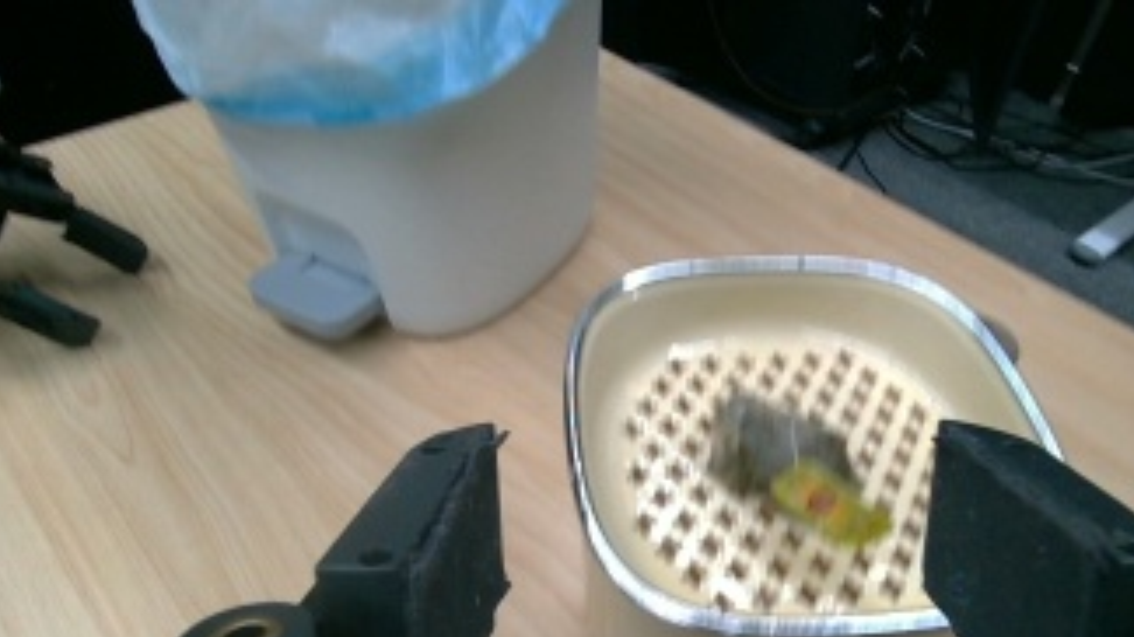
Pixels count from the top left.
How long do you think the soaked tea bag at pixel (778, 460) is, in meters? 0.060
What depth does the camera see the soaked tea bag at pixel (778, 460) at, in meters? 0.239
